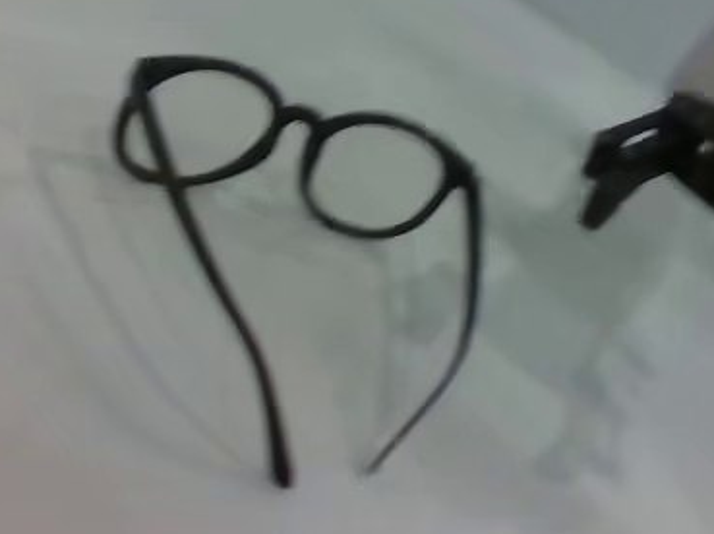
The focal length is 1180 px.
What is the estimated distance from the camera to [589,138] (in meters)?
0.719

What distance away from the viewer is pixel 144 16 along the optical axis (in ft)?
1.737

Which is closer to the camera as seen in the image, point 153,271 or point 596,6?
point 153,271

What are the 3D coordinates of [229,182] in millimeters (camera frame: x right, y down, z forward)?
(-49, -33, 454)

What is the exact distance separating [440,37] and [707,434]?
1.062 feet

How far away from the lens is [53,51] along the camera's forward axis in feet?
1.510

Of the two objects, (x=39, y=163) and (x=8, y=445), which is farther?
(x=39, y=163)

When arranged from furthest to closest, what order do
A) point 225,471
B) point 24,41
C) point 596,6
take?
point 596,6 > point 24,41 > point 225,471

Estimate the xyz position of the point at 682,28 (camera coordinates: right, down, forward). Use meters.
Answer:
(0.239, -0.177, 0.872)

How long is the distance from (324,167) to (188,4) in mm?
123

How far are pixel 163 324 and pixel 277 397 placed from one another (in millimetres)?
42

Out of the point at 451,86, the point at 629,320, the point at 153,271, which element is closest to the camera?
the point at 153,271

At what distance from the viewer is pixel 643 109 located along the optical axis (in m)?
0.827

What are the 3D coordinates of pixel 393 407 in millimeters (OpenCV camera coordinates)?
(12, 47, 396)

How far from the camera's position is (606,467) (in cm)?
43.6

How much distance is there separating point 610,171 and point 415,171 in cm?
11.3

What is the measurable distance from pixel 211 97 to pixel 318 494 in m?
0.215

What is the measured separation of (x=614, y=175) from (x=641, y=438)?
0.102 m

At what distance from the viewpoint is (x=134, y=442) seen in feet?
1.054

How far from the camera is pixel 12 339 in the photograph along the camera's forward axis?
1.071 ft

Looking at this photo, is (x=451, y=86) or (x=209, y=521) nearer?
(x=209, y=521)

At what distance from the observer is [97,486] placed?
0.993 feet

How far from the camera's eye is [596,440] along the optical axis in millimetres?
447
